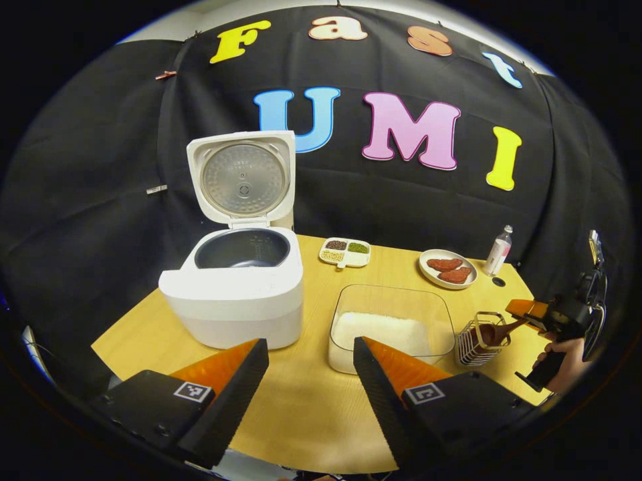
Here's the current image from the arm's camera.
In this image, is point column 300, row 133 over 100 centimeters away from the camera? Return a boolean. False
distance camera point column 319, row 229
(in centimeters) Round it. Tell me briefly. Point column 319, row 229 appears at a camera distance of 83 centimeters.
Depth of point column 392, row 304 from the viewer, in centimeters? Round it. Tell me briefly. Point column 392, row 304 is at a depth of 40 centimeters.
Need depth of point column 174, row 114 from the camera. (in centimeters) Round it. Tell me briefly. From the lens, point column 174, row 114 is about 62 centimeters away.
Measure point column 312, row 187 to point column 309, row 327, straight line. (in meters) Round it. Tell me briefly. Going straight from point column 312, row 187 to point column 309, row 327 covers 0.56 meters.
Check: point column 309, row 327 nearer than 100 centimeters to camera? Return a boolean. True
